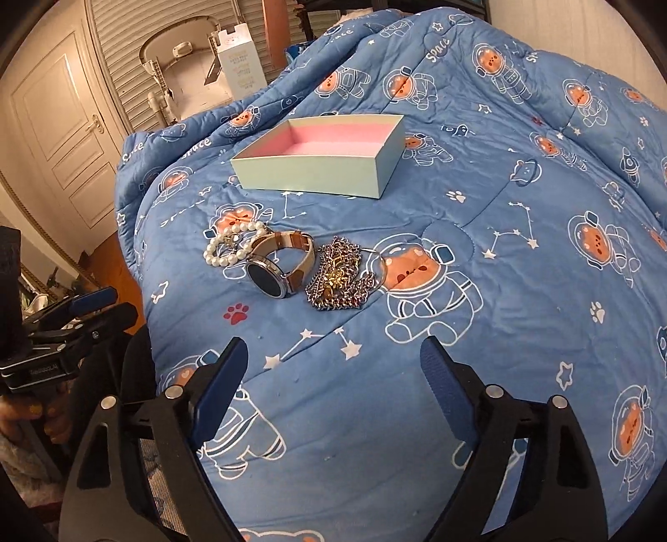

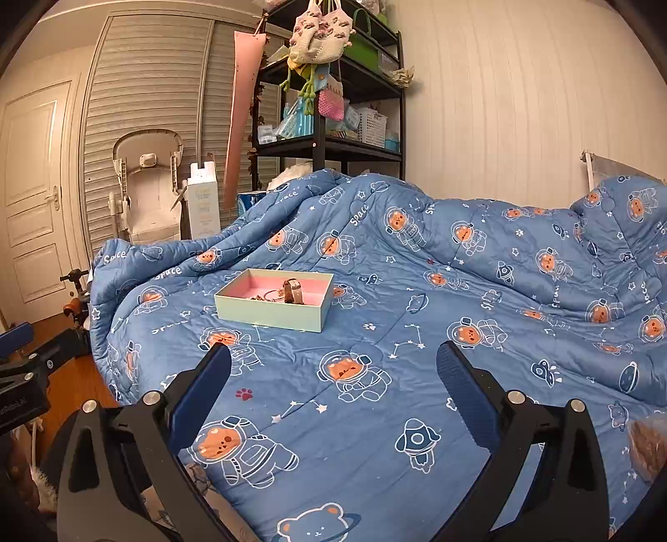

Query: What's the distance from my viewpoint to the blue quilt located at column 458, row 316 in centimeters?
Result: 43.7 centimetres
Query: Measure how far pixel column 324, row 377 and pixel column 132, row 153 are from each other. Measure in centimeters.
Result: 165.2 centimetres
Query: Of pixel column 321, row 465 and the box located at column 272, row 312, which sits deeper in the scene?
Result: the box located at column 272, row 312
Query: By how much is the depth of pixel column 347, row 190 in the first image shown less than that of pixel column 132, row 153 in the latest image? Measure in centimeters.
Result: 81.0 centimetres
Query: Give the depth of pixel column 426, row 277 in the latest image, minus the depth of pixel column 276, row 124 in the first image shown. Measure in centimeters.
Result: 12.2 centimetres
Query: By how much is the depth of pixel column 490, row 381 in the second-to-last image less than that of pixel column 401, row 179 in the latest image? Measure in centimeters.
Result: 142.3 centimetres
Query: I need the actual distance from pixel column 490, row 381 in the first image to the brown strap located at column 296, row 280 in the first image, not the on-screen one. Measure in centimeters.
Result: 15.8 centimetres
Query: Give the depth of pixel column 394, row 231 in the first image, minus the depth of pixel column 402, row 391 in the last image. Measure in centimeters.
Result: -6.1 centimetres
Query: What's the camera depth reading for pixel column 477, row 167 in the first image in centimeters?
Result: 27.3 centimetres
